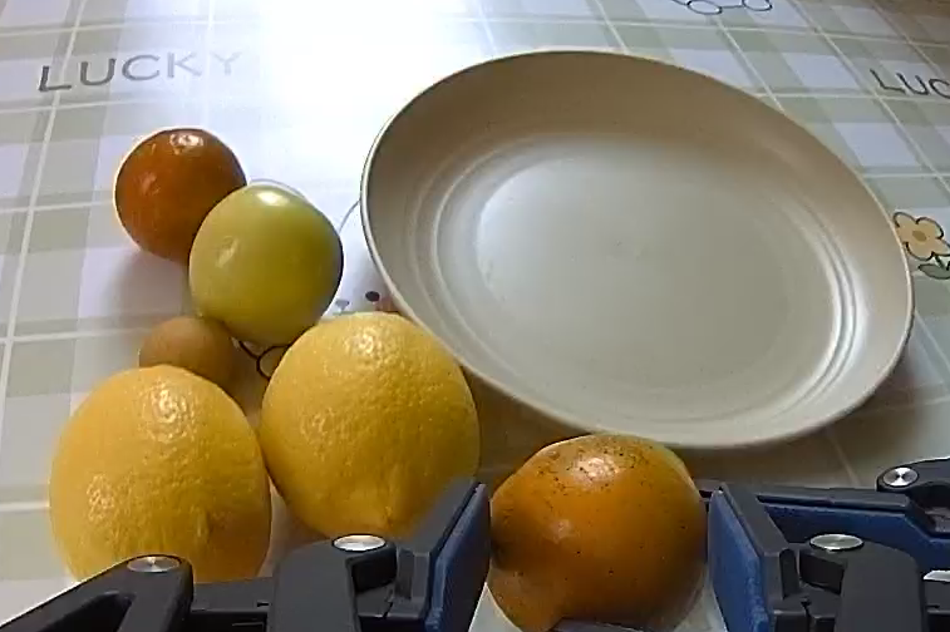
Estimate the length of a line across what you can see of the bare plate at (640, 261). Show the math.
Physical size ≈ 18.8 cm
Opposite edges: (362, 199), (912, 298)
Size in pixels = √((912 - 362)² + (298 - 199)²) = 559 px
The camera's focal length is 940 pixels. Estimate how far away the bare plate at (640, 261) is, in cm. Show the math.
Depth = focal length × physical size / size in pixels = 940 × 18.8 / 559 = 31.6 cm
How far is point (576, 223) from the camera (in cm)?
33.5
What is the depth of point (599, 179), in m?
0.355
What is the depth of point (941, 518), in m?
0.169
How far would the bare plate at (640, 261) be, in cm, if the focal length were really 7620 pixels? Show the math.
Depth = focal length × physical size / size in pixels = 7620 × 18.8 / 559 = 256.3 cm
